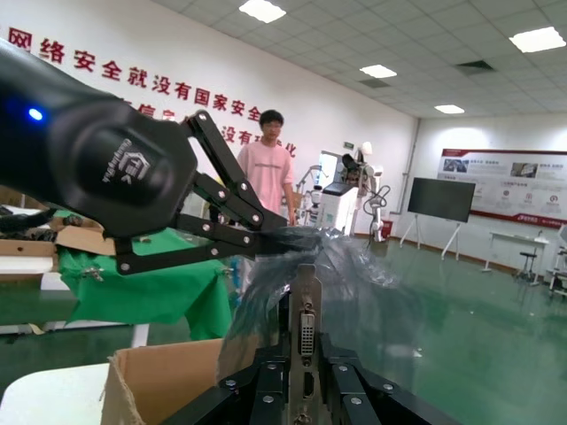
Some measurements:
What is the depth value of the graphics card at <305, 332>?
I'd say 152 mm.
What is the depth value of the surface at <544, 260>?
I'd say 5716 mm.
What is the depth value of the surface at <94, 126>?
I'd say 171 mm.
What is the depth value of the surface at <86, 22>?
I'd say 4710 mm.
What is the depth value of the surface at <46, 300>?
I'd say 2226 mm.
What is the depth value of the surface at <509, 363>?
I'd say 2671 mm.
